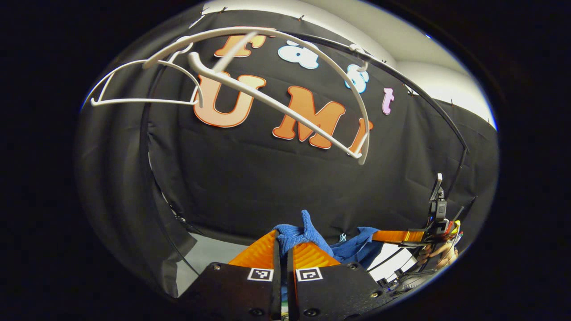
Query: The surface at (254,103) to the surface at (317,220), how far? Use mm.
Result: 1070mm
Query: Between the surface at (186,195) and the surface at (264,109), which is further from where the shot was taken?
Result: the surface at (186,195)
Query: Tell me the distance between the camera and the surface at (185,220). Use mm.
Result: 816mm
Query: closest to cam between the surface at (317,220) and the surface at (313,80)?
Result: the surface at (313,80)
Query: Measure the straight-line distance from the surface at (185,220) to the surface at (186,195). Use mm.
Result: 302mm
